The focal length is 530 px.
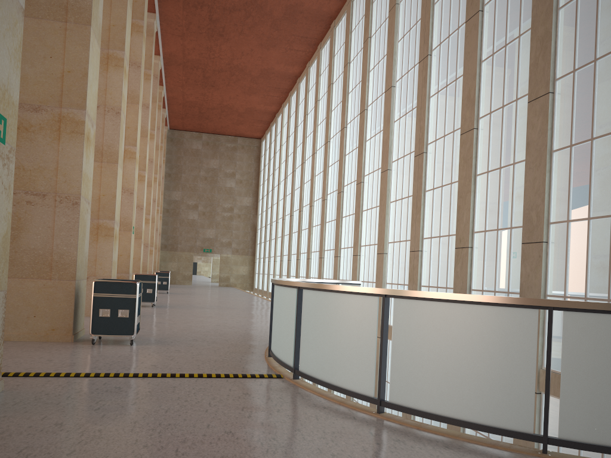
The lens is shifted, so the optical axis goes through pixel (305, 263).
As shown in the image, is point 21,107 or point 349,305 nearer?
point 349,305

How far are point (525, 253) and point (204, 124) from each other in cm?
4882

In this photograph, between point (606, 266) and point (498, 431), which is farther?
point (606, 266)

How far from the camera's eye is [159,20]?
3289 centimetres

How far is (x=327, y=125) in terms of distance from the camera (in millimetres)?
31990

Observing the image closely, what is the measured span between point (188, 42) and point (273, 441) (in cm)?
3543

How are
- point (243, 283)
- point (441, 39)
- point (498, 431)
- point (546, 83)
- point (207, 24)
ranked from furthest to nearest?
1. point (243, 283)
2. point (207, 24)
3. point (441, 39)
4. point (546, 83)
5. point (498, 431)

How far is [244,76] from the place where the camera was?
41776 millimetres

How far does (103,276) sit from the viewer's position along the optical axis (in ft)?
62.5

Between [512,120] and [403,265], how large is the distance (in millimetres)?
7652

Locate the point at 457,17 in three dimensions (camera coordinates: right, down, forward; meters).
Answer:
(4.95, -7.99, 17.14)

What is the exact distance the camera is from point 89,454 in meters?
5.30

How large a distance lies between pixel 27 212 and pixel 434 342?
1024 centimetres

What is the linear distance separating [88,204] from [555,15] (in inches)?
487

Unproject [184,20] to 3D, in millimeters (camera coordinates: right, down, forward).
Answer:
(-7578, -15175, 32953)

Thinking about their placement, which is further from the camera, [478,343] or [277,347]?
[277,347]

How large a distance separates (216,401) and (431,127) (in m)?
14.1

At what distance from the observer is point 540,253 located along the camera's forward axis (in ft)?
40.4

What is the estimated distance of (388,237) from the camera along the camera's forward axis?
865 inches

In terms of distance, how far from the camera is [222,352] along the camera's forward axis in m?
12.3

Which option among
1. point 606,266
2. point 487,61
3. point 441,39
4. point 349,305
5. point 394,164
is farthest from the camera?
point 394,164

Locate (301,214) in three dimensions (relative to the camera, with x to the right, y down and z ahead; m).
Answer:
(-0.28, -3.55, 38.02)

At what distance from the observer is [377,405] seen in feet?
24.2
